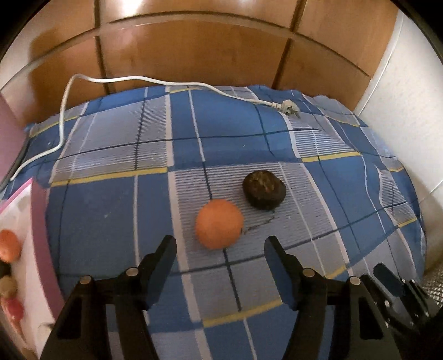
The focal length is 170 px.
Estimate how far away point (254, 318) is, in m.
0.111
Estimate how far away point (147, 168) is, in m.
0.174
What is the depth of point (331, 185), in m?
0.203
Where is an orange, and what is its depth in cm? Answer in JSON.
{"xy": [219, 223], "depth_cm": 12.1}
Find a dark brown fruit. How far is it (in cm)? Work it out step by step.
Position in the image: (263, 193)
Opposite edges: (248, 174), (278, 205)
Size in the image = √((278 - 248)² + (205 - 174)²) = 43 px
True size ≈ 4.3 cm
Depth = focal length × true size / size in the image = 170 × 4.3 / 43 = 17.0 cm
